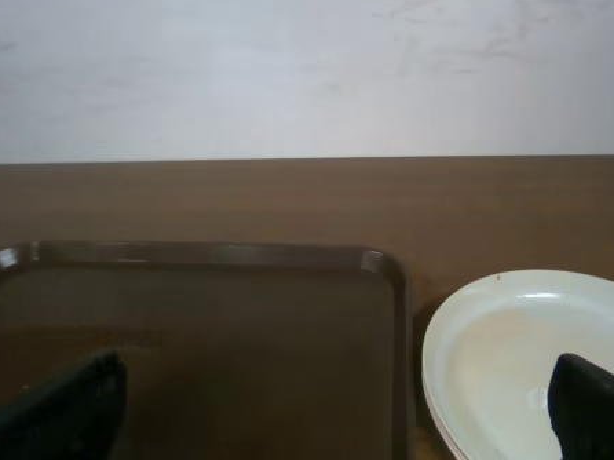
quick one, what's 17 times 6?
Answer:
It's 102
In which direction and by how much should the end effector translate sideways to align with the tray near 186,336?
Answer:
11.5 centimetres to the left
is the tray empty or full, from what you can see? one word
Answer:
Empty
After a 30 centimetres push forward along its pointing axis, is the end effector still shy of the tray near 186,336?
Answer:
No
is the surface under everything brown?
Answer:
Yes, it's brown
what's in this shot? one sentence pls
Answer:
A dark brown tray and a pale round plate sit on a brown wooden surface against a whitish background, with dark gripper fingers at the lower edges.
